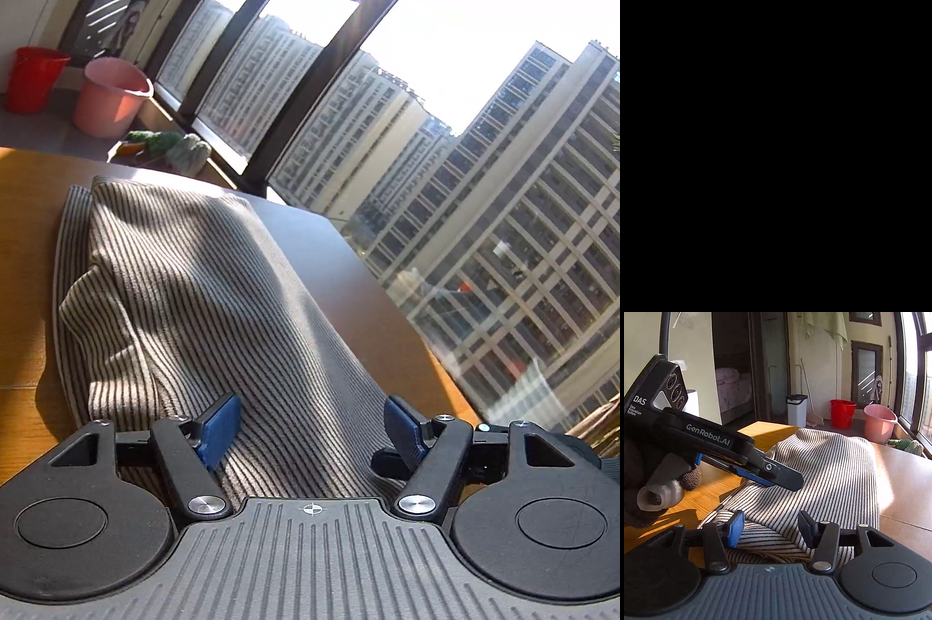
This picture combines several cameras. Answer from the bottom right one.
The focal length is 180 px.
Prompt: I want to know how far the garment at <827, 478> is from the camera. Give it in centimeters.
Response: 23.1

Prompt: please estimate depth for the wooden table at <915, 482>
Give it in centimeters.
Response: 27.1

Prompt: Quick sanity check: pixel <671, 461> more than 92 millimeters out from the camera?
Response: yep

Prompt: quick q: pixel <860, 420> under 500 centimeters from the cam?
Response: yep

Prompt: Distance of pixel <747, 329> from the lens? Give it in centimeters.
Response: 125.9

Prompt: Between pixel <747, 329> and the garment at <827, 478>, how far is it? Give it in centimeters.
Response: 169.6

